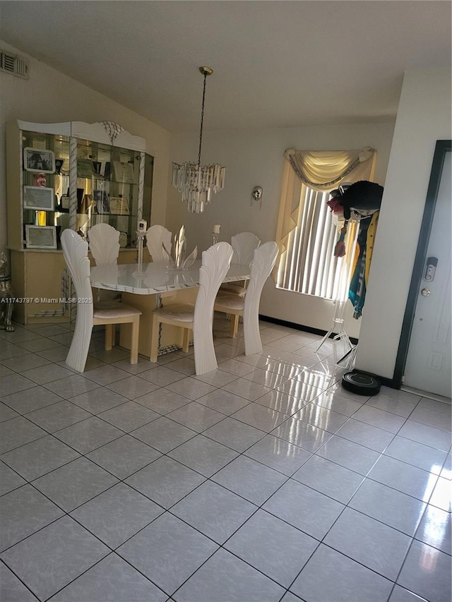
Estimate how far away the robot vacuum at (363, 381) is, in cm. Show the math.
Edge pixels: (341, 378), (380, 388)
Actual span: about 33.7 cm
Span in the image = sqrt((380 - 341)^2 + (388 - 378)^2) = 40 px
Focal length: about 410 px
Distance from the camera = focal length * actual span / span in the image = 410 * 33.7 / 40 = 345.4 cm
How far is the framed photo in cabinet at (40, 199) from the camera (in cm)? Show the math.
Edge pixels: (23, 198), (54, 198)
Actual span: about 32.2 cm
Span in the image = 54 - 23 = 31 px
Distance from the camera = focal length * actual span / span in the image = 410 * 32.2 / 31 = 425.9 cm
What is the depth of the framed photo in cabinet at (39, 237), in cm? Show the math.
Edge pixels: (25, 237), (56, 237)
Actual span: about 32.9 cm
Span in the image = 56 - 25 = 31 px
Distance from the camera = focal length * actual span / span in the image = 410 * 32.9 / 31 = 435.1 cm
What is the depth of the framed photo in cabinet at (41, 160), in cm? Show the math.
Edge pixels: (23, 160), (55, 160)
Actual span: about 32.9 cm
Span in the image = 55 - 23 = 32 px
Distance from the camera = focal length * actual span / span in the image = 410 * 32.9 / 32 = 421.5 cm
